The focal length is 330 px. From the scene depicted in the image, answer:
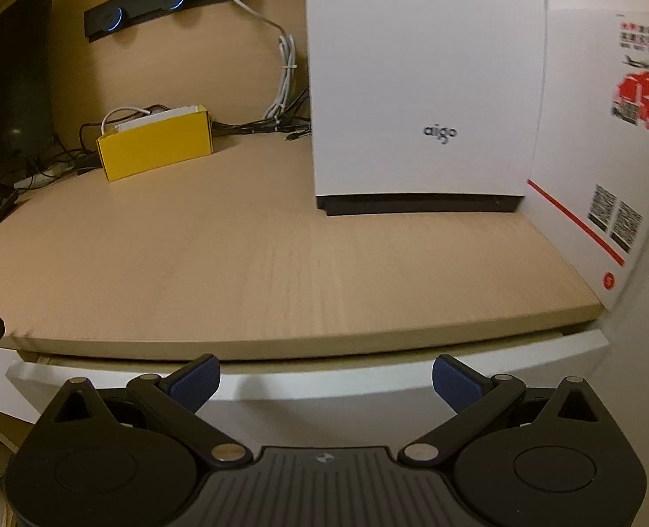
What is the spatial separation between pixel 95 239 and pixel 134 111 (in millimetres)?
469

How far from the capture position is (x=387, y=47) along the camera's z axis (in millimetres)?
233

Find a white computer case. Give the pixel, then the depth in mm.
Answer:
(422, 93), 254 mm

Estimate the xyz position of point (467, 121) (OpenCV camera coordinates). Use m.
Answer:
(0.131, -0.134, 0.263)

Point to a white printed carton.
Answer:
(597, 150)

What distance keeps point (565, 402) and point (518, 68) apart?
296mm

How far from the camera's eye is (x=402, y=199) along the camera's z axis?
0.309m

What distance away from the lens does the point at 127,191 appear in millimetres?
422

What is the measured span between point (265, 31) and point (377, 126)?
0.454 meters

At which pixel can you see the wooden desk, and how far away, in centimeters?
(255, 263), 24.8 centimeters

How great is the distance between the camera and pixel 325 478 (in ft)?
0.158

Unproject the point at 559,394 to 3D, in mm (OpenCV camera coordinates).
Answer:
(64, 34, 67)

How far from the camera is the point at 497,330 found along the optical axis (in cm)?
19.1

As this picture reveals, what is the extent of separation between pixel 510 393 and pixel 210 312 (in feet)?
0.604

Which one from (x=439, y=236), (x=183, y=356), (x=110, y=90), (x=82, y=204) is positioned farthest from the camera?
(x=110, y=90)

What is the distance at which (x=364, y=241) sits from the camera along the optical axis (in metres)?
0.265

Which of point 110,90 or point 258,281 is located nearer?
point 258,281

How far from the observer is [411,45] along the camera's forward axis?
230mm

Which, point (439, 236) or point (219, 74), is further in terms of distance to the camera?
point (219, 74)

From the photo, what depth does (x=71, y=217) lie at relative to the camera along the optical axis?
0.366 metres
